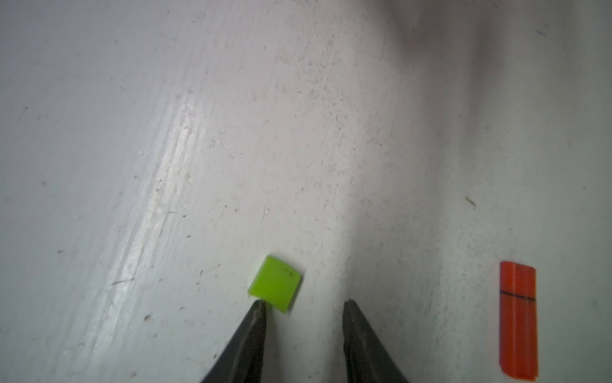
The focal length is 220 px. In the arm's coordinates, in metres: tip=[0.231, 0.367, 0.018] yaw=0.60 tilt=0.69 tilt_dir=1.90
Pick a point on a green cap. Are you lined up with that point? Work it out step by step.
Green cap: at (275, 284)
Where the gripper would land if lowered straight down: (301, 306)
Offset right in the picture ≈ -0.013 m
Offset up in the picture ≈ 0.011 m
Picture right, in the arm's axes = (cos(yaw), sin(yaw)) = (cos(0.60), sin(0.60)) = (0.825, 0.565)
Picture up, in the arm's axes = (-sin(yaw), cos(yaw)) = (-0.565, 0.825)
Move = offset right × picture right + offset up × picture up = -0.013 × (0.825, 0.565) + 0.011 × (-0.565, 0.825) = (-0.017, 0.002) m
Goal = tip + move = (0.231, 0.367) + (-0.017, 0.002) = (0.214, 0.369) m
Length of the move = √((-0.017)² + 0.002²) = 0.017 m
Lined up (within 0.02 m)? 0.017 < 0.02, so yes
